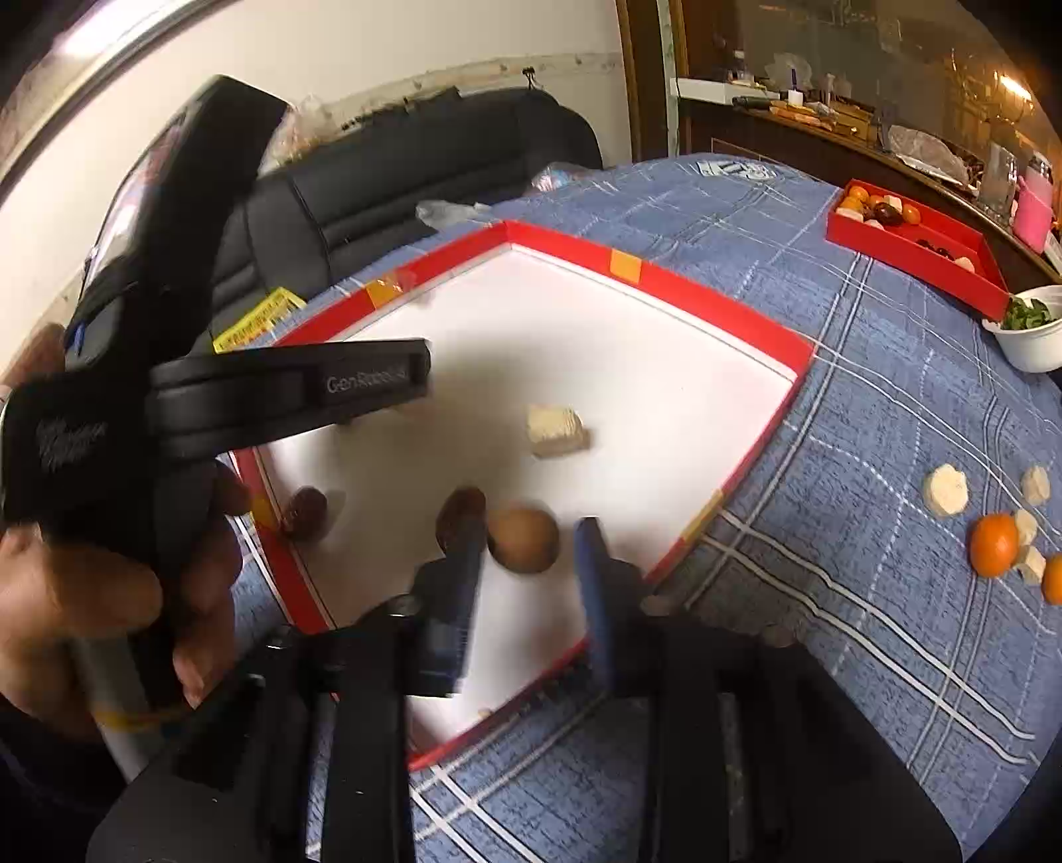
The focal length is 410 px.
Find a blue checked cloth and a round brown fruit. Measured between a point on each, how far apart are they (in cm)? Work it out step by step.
Blue checked cloth: pixel (828, 546), depth ≈ 13.4 cm
Round brown fruit: pixel (522, 534), depth ≈ 10.5 cm
Difference across the image ≈ 13.2 cm
Depth difference = 13.4 - 10.5 = 2.9 cm
Distance = √(difference across the image² + depth difference²) = √(13.2² + 2.9²) = 13.5 cm
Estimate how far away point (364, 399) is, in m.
0.095
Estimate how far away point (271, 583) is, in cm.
15.9
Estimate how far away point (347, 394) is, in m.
0.090
